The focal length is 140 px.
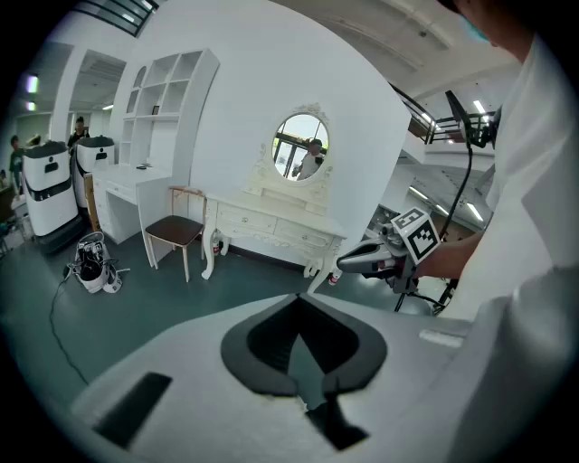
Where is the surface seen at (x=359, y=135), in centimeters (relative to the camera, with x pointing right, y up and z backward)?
(62.3, 88.4, -103.4)

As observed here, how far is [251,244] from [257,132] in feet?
3.548

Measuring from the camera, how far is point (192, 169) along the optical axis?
3.523 ft

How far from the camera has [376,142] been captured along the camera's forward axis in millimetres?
1070

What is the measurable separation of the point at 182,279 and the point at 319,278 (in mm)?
1194

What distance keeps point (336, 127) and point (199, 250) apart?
1813 millimetres

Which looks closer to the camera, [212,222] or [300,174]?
[212,222]

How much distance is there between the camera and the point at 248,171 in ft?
3.671

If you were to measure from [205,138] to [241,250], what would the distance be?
1.176 meters

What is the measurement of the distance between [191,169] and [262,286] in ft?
4.362

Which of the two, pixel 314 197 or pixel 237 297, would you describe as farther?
pixel 314 197

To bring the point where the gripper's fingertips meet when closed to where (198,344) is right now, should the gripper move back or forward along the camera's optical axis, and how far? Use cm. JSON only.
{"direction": "back", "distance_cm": 6.6}

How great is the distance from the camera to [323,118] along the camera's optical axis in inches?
37.46

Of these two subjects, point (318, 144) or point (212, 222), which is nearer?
point (212, 222)

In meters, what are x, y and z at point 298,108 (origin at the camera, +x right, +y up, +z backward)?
(0.050, 1.018, -0.905)

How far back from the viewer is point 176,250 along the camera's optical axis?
1.170m

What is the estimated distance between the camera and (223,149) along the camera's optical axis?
102.4cm

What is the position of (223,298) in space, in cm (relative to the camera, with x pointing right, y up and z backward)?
(-56.4, -55.9, -98.2)

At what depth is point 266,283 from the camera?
1291mm

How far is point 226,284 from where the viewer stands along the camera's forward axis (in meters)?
1.113

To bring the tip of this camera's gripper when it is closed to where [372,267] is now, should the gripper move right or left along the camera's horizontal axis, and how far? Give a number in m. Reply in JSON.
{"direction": "right", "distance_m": 0.142}

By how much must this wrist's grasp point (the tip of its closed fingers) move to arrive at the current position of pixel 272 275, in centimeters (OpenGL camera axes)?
(-21.4, -42.6, -130.7)

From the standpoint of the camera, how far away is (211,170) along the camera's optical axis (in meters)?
1.094

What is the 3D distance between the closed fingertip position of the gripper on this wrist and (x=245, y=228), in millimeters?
846

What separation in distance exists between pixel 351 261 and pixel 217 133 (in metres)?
1.388
